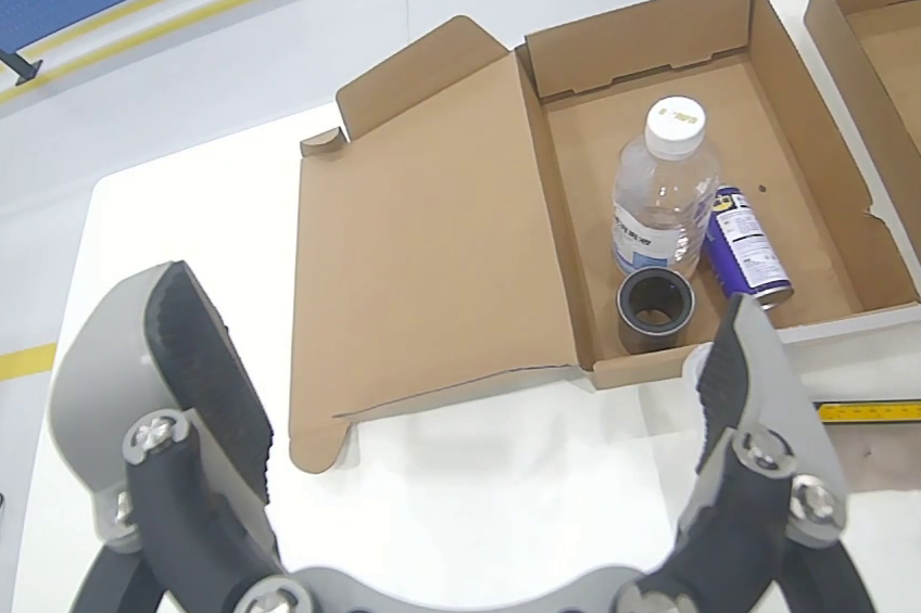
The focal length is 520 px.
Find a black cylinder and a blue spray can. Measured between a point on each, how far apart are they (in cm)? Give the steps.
Black cylinder: at (655, 314), depth ≈ 37.2 cm
Blue spray can: at (747, 244), depth ≈ 37.5 cm
Gap across the image ≈ 8.5 cm
Depth gap = 37.5 - 37.2 = 0.3 cm
Distance = √(gap across the image² + depth gap²) = √(8.5² + 0.3²) = 8.5 cm
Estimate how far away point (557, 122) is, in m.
0.517
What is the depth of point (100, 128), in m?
2.208
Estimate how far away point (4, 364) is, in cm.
173.6
